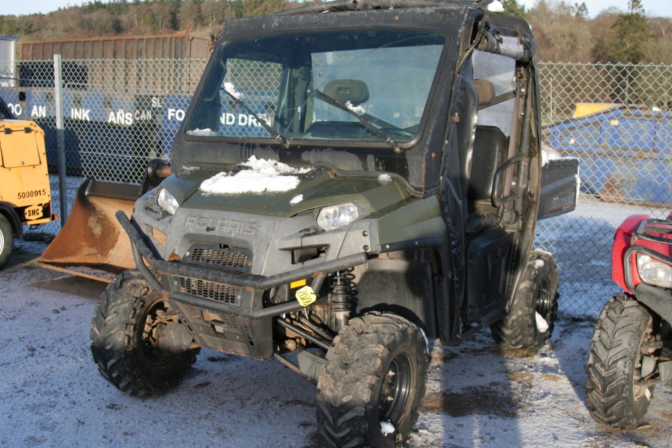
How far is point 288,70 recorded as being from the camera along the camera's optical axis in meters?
4.31

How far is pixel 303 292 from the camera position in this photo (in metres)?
3.12

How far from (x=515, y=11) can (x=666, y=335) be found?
29255mm

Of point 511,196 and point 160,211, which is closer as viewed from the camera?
point 160,211

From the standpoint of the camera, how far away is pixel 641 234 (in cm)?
381

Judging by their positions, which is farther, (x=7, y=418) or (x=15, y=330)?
(x=15, y=330)

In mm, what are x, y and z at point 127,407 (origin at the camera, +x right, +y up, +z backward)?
(-1257, -1108, -4045)

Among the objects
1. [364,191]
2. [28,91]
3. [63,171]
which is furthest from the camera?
[28,91]

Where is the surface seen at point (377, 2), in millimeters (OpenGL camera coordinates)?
(245, 1307, -3954)

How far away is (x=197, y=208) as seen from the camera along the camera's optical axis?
3.41 metres

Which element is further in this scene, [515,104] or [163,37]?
[163,37]

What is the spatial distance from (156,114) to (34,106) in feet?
12.1

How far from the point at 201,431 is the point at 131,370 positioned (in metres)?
0.55

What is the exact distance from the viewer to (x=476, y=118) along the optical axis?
3.96 meters

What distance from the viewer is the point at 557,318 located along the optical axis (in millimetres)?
6301

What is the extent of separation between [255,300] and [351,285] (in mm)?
735

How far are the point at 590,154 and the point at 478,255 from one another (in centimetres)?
960

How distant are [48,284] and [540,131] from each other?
4929 mm

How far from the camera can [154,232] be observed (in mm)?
3858

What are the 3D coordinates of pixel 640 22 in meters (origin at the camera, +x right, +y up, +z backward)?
(15.76, 10.44, -34.81)

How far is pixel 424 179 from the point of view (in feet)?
11.5

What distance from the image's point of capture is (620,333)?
12.5 feet

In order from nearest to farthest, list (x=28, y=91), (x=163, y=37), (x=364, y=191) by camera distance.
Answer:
(x=364, y=191) < (x=28, y=91) < (x=163, y=37)
